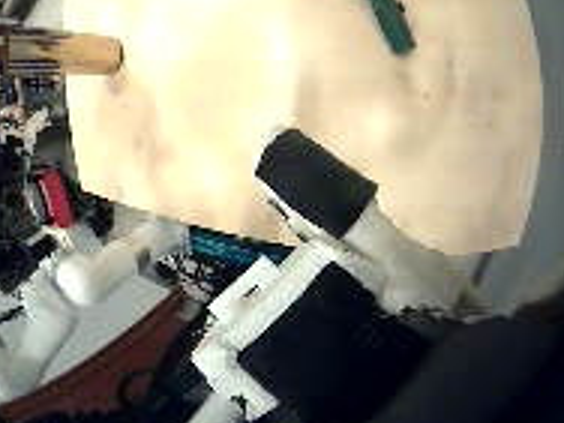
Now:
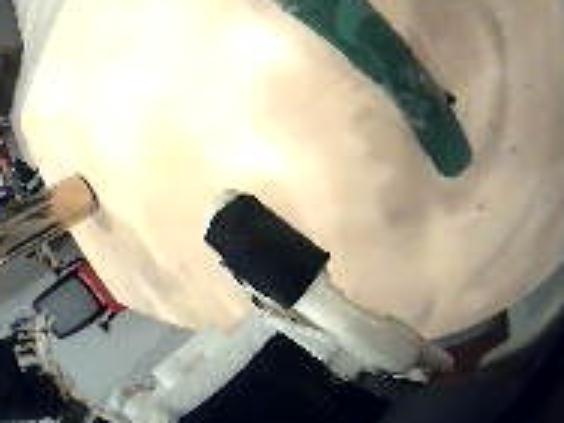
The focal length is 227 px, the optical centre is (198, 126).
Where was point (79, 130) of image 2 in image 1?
out of view
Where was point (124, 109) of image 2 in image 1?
out of view
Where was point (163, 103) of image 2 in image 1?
out of view
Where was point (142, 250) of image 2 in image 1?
[145, 110]
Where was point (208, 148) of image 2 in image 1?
[247, 13]
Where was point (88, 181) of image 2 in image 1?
[122, 45]
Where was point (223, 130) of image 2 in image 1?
[262, 2]
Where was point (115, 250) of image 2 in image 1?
[114, 116]
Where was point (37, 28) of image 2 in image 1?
out of view
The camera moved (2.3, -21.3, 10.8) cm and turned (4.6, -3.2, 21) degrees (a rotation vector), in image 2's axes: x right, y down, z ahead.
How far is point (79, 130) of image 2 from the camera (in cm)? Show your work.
In image 1: out of view, so can't triangulate
Depth by eye ≈ 43.0 cm
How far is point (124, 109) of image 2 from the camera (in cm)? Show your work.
In image 1: out of view, so can't triangulate
Depth by eye ≈ 33.2 cm
